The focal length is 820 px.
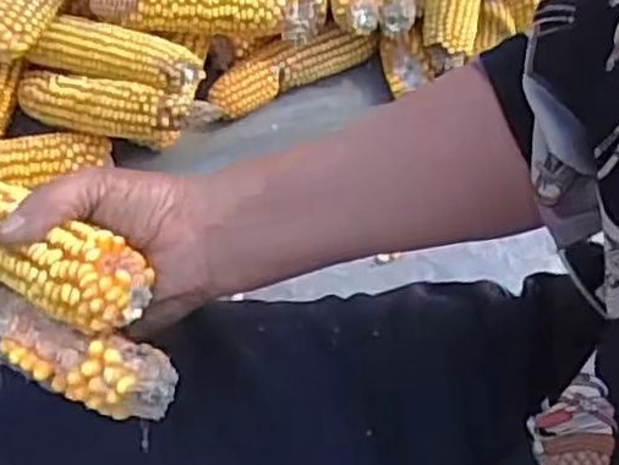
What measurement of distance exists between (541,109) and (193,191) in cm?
17.5

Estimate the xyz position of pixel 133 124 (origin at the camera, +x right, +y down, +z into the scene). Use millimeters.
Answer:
(-143, -89, 667)

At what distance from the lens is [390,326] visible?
1.690 ft

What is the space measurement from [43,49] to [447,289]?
0.389 metres

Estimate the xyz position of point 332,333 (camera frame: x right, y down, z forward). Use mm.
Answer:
(14, 60, 507)

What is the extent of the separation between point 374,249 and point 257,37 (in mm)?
340

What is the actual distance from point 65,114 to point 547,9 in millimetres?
439

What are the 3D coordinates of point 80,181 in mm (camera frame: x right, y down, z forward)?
(-112, -25, 404)

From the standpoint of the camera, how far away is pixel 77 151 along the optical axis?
2.269 feet

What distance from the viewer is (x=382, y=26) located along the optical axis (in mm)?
732

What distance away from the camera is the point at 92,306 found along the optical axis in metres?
0.385

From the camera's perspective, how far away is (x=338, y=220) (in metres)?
0.420

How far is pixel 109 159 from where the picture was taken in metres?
0.709

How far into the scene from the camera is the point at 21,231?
39.0 centimetres

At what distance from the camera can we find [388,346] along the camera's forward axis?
49.9cm

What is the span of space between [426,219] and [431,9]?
37.8 centimetres

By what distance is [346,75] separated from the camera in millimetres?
787

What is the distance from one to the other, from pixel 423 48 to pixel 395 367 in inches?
13.89
